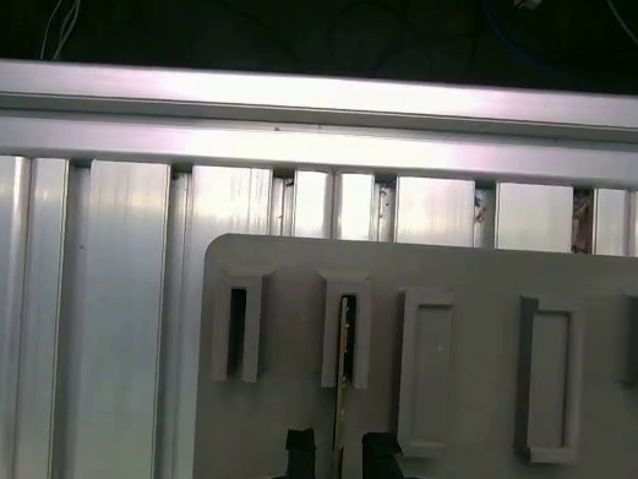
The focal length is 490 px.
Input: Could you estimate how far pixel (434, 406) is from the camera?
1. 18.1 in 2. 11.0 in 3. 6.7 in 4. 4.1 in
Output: 3. 6.7 in
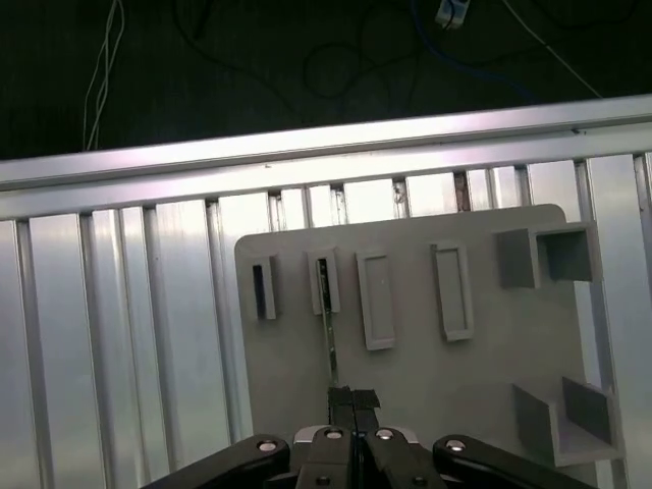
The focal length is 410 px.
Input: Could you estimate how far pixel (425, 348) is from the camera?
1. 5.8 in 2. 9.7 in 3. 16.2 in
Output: 2. 9.7 in
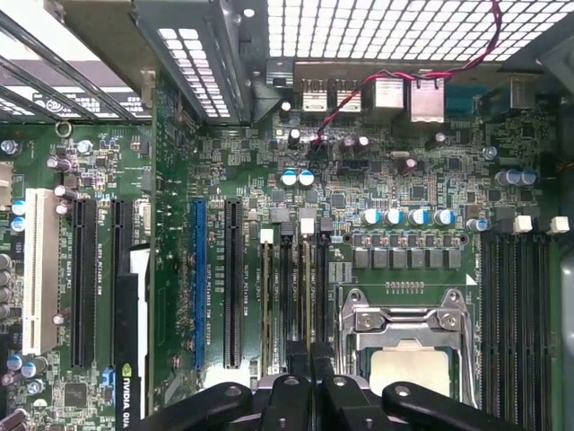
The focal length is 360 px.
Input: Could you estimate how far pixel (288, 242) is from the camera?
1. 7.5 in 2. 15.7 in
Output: 1. 7.5 in
